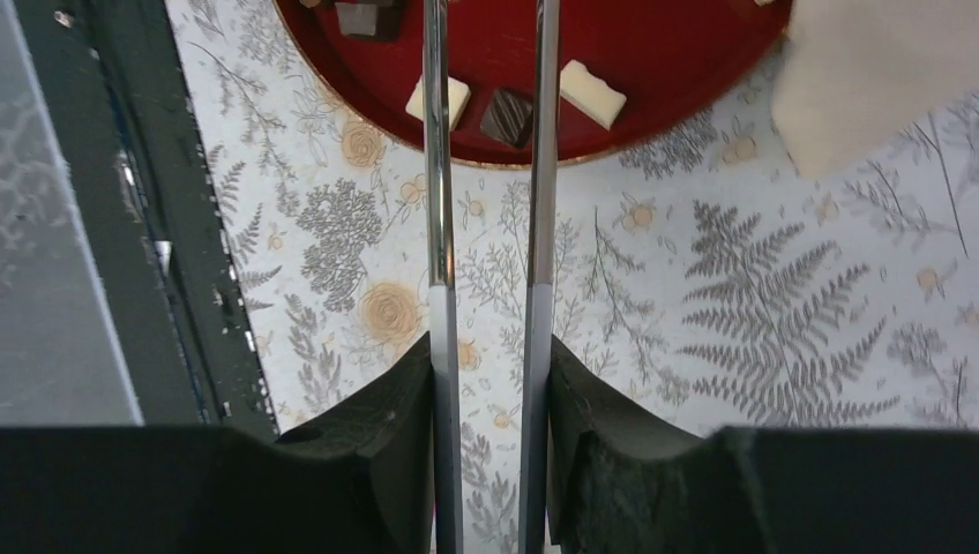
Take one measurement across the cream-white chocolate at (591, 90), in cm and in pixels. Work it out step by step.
Actual size ~ 1.7 cm
Edges: (578, 109), (600, 79)
Size in pixels = sqrt((600 - 578)**2 + (109 - 79)**2) = 37 px
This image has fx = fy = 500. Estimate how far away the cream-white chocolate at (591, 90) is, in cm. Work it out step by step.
Distance from the camera = focal length * actual size / size in pixels = 500 * 1.7 / 37 = 23.0 cm
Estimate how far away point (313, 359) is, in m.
0.339
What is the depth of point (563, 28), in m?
0.256
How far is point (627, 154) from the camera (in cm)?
26.6
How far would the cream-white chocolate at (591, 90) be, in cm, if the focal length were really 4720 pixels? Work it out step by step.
Distance from the camera = focal length * actual size / size in pixels = 4720 * 1.7 / 37 = 216.9 cm
